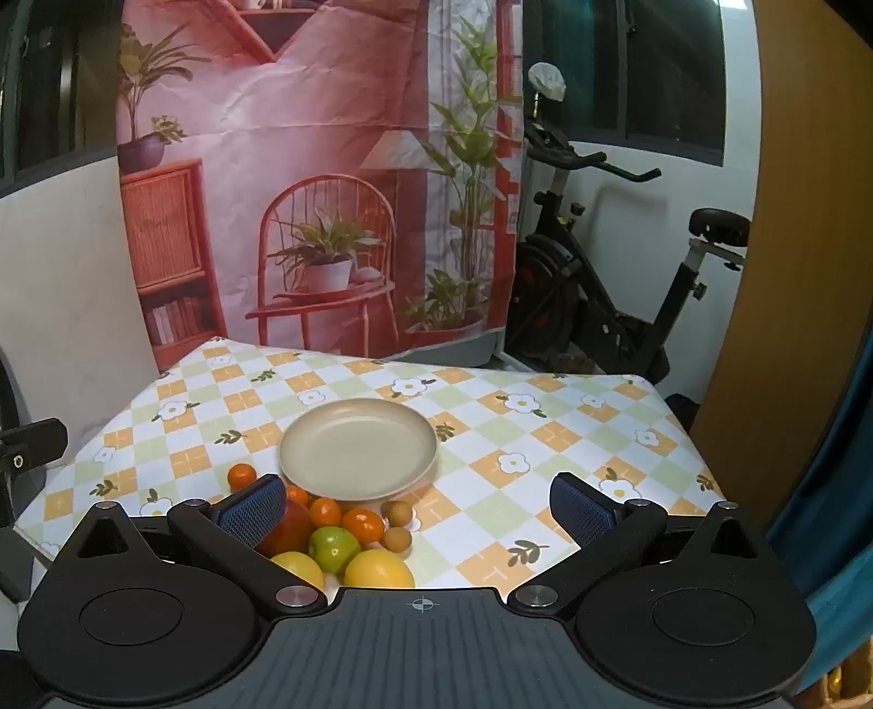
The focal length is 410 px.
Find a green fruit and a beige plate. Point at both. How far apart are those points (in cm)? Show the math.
Green fruit: pixel (334, 547), depth ≈ 34.1 cm
Beige plate: pixel (353, 449), depth ≈ 51.3 cm
Offset in the image plane ≈ 6.4 cm
Depth offset = 51.3 − 34.1 = 17.2 cm
Straight-line distance = √(offset in the image plane² + depth offset²) = √(6.4² + 17.2²) = 18.4 cm
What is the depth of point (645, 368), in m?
1.19
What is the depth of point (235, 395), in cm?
62.6
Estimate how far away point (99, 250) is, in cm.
92.0
